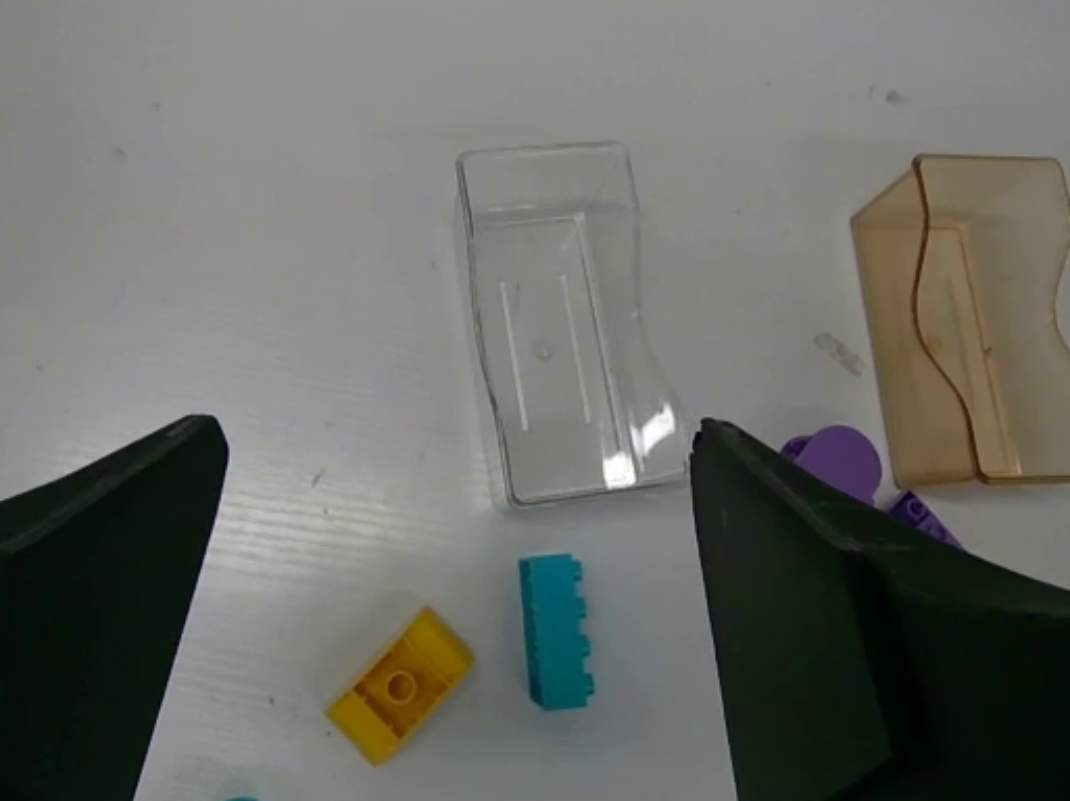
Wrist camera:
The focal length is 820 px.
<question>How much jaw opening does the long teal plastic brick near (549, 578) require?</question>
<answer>Edge to edge, the long teal plastic brick near (549, 578) spans 2.5 cm.</answer>
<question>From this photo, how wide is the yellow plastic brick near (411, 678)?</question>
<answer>Width-wise, the yellow plastic brick near (411, 678) comes in at 3.2 cm.</answer>
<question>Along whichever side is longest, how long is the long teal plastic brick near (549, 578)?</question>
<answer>In the real world, the longest dimension of the long teal plastic brick near (549, 578) is about 6.3 cm.</answer>
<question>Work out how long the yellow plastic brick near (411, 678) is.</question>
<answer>The actual length of the yellow plastic brick near (411, 678) is close to 5.9 cm.</answer>
